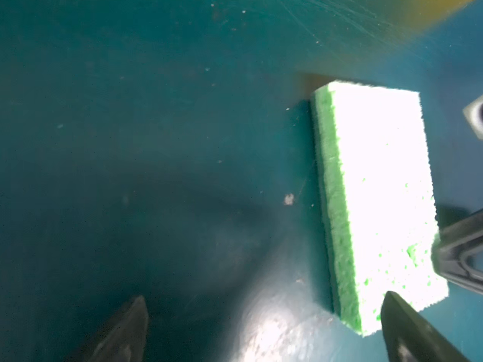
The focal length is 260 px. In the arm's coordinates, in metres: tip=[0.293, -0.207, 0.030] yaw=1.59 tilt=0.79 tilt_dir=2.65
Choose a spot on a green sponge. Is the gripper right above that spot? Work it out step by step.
Green sponge: at (369, 123)
Spot straight below the gripper: (237, 282)
Offset right in the picture ≈ 0.067 m
Offset up in the picture ≈ 0.072 m
Picture right, in the arm's axes = (cos(yaw), sin(yaw)) = (cos(1.59), sin(1.59)) = (-0.019, 1.000)
Picture up, in the arm's axes = (-sin(yaw), cos(yaw)) = (-1.000, -0.019)
Move = offset right * picture right + offset up * picture up = 0.067 * (-0.019, 1.000) + 0.072 * (-1.000, -0.019) = (-0.073, 0.066) m
Target = tip + move = (0.293, -0.207) + (-0.073, 0.066) = (0.220, -0.141) m
Distance to move = sqrt((-0.073)^2 + 0.066^2) = 0.098 m
Lined up (within 0.02 m)? 0.098 >= 0.02, so no
